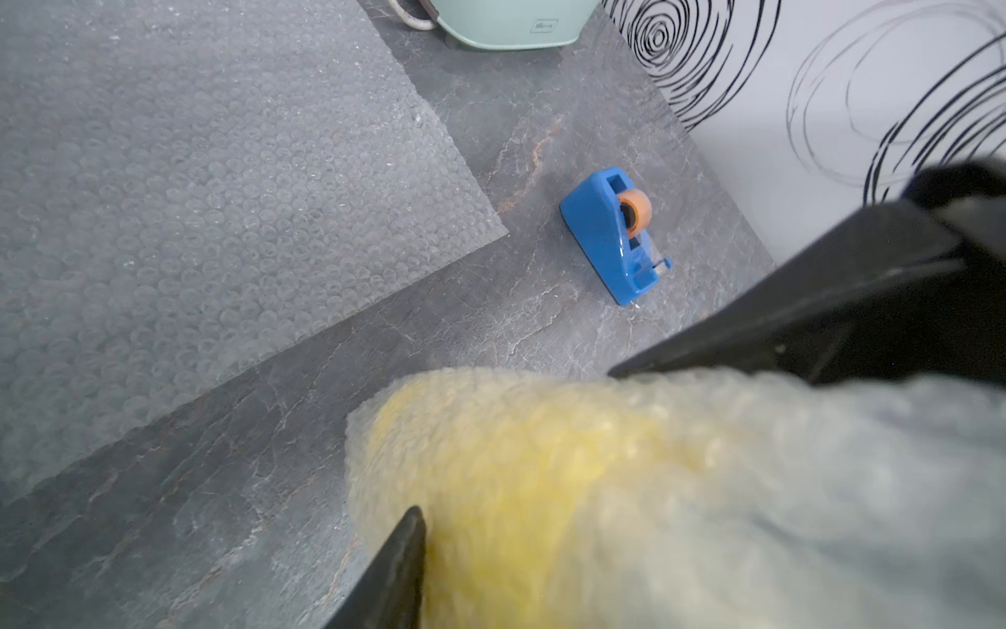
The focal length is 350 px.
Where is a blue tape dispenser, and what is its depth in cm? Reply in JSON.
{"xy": [615, 235], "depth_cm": 32.2}
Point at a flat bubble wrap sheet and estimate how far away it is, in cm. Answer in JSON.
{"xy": [218, 191], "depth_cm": 21.1}
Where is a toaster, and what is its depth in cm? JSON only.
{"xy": [506, 22], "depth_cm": 33.9}
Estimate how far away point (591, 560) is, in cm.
6.8
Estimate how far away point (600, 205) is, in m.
0.32
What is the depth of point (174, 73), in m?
0.22
